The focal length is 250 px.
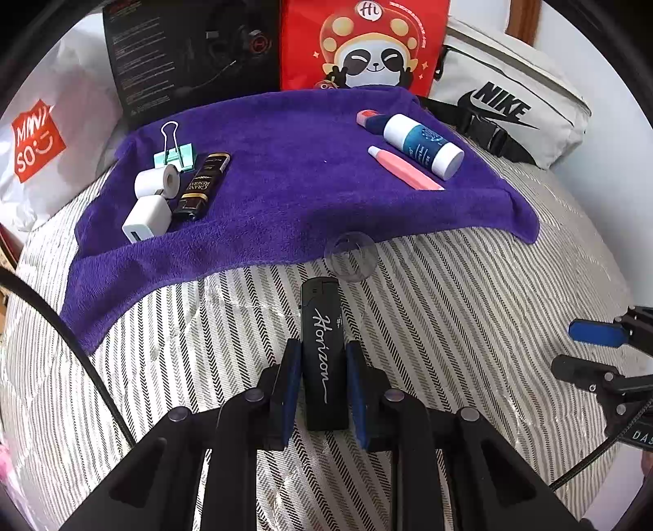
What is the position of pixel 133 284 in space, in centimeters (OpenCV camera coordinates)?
(-11.6, 0.1, 12.2)

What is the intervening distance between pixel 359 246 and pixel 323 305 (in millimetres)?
52

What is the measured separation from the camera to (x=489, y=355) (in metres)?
0.13

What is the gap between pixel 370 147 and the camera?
0.671ft

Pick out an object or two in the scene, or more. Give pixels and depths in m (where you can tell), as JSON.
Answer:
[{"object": "red panda bag", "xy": [367, 44]}, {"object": "Miniso bag", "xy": [41, 138]}, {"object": "pink tube", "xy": [403, 167], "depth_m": 0.188}, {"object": "black lighter", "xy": [322, 351], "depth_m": 0.117}, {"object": "striped bedspread", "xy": [469, 294], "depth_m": 0.148}, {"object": "clear suction cup", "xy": [350, 255]}]

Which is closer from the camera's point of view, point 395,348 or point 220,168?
point 395,348

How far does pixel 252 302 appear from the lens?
139 mm

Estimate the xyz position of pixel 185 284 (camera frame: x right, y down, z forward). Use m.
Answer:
(-0.087, 0.001, 0.142)

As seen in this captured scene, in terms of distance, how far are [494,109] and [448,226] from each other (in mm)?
299

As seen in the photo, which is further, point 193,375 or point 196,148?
point 196,148

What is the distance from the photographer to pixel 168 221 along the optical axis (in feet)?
0.50

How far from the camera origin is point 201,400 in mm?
110

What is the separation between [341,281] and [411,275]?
46mm

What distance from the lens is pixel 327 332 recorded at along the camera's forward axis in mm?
121

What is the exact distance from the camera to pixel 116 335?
122 mm

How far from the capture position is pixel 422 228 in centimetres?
16.4

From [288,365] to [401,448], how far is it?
5.7 centimetres

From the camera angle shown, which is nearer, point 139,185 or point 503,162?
point 139,185
